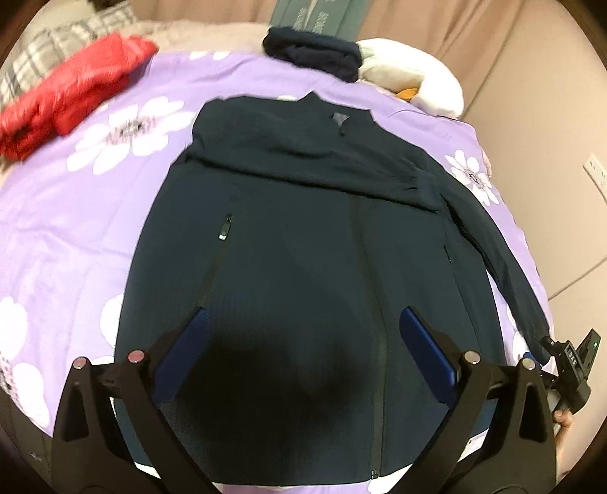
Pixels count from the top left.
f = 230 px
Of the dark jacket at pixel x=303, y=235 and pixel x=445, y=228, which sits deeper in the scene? Comparing how far the dark jacket at pixel x=303, y=235 and pixel x=445, y=228 are from the camera, the farther is pixel x=445, y=228.
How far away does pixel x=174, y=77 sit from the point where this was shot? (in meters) From where the picture was taken, pixel x=174, y=77 is about 0.453 m away.
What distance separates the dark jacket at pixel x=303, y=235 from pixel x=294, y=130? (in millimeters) The real-world distance between the dark jacket at pixel x=303, y=235 and pixel x=294, y=130 is approximately 231 mm.
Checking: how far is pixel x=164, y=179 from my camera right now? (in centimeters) The z-distance from the camera to pixel x=164, y=179 is 26.6 cm.
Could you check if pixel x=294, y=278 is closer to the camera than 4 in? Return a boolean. False
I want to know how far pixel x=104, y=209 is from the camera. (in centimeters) Pixel x=104, y=209 is at a depth of 22.4 cm.
